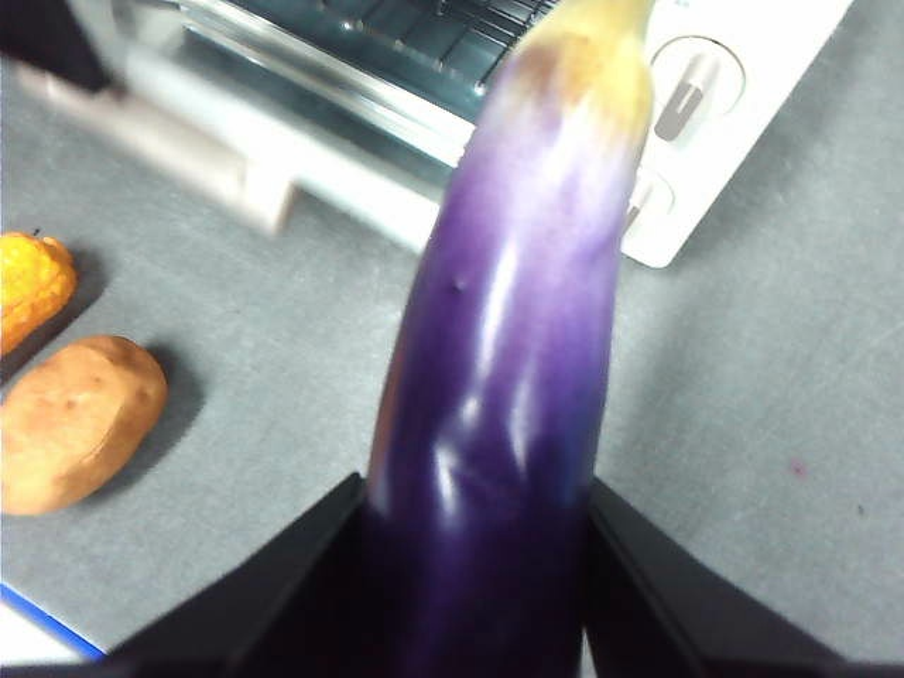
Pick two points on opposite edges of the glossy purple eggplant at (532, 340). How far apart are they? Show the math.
Real size ≈ 3.0 cm
Opposite edges: (402, 323), (609, 350)
Size in pixels = √((609 - 402)² + (350 - 323)²) = 209 px
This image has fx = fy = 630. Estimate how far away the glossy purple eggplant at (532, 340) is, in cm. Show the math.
Distance = focal length · real size / size in pixels = 630 · 3.0 / 209 = 9.0 cm
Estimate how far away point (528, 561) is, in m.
0.081
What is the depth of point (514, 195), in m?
0.087
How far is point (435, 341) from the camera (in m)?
0.086
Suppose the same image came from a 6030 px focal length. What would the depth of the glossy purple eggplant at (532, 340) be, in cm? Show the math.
Distance = focal length · real size / size in pixels = 6030 · 3.0 / 209 = 86.6 cm
